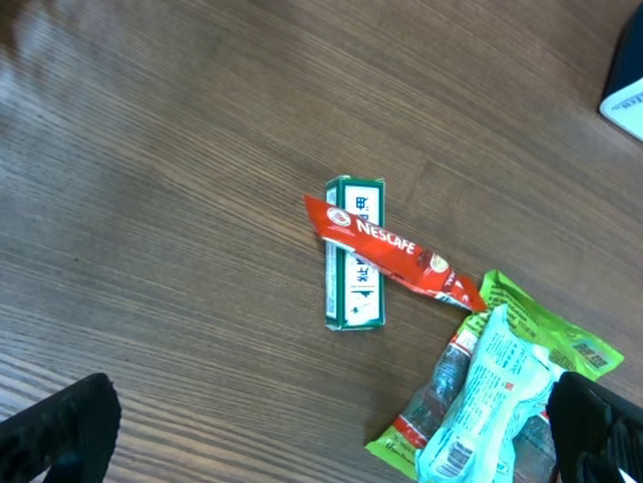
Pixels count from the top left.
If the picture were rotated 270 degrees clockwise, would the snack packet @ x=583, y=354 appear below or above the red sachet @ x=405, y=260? above
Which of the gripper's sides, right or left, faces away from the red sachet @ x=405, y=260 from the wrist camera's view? left
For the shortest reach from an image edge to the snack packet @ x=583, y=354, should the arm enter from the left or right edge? right
